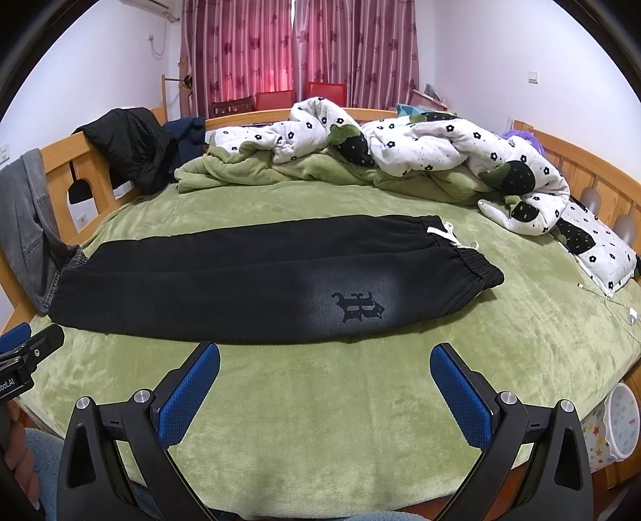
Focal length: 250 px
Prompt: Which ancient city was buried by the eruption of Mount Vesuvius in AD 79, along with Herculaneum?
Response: Pompeii was buried by that eruption.

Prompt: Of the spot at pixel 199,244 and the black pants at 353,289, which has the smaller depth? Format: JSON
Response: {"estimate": "black pants at 353,289"}

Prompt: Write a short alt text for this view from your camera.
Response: Folded black pants lie on a green bed in front of a robotic gripper.

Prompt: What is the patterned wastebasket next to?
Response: The right side of the bed

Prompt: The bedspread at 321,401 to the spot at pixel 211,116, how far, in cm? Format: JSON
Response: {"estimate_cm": 262.2}

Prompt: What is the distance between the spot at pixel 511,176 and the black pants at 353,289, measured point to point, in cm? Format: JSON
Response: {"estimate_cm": 64.5}

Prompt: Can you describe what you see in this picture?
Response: A pair of black drawstring pants is laid across a green-covered bed with rumpled bedding behind it, clothes draped over the wooden bed frame, and two blue-padded gripper jaws reaching in from the bottom.

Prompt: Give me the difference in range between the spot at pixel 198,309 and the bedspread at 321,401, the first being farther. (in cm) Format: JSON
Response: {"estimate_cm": 7.4}

